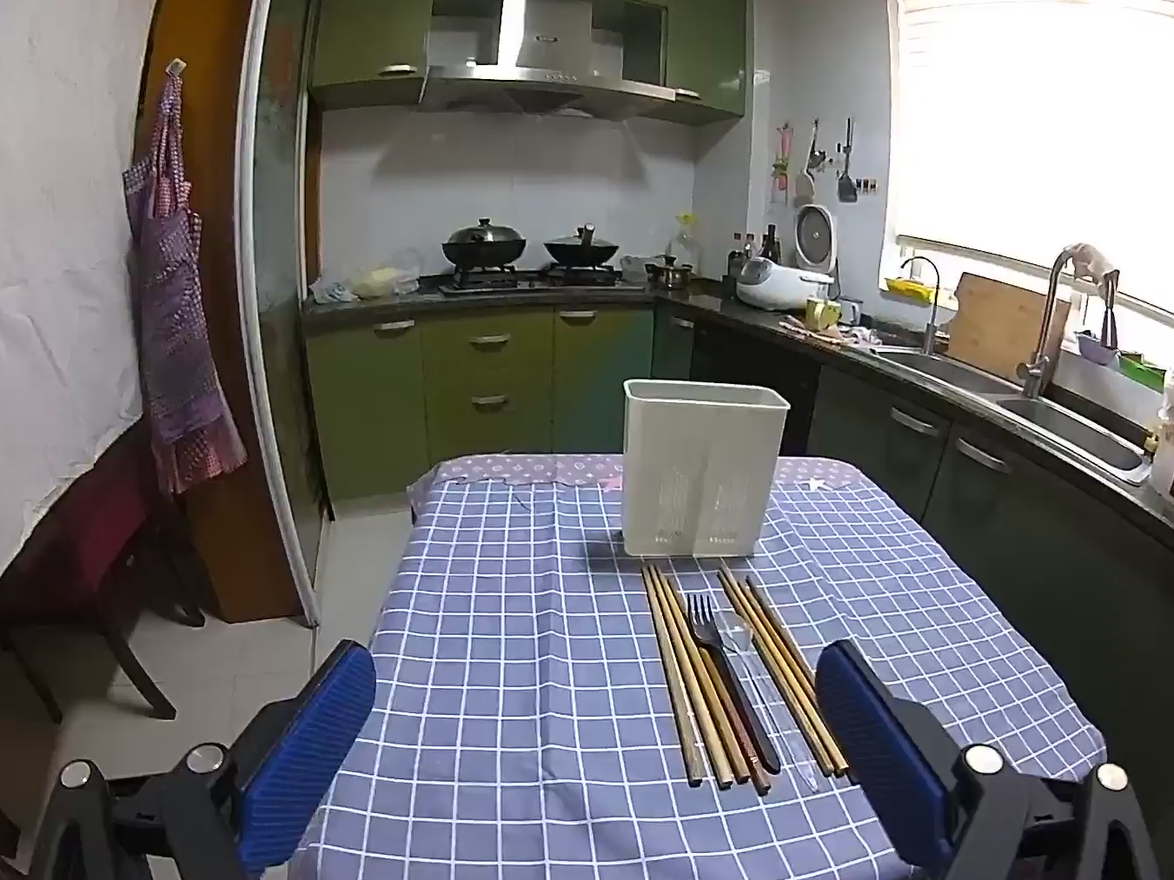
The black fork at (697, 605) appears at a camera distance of 45.3cm.
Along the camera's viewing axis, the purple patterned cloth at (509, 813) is 27.3cm out.
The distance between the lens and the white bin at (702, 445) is 46.3cm.
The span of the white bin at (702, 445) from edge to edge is 14.0cm.
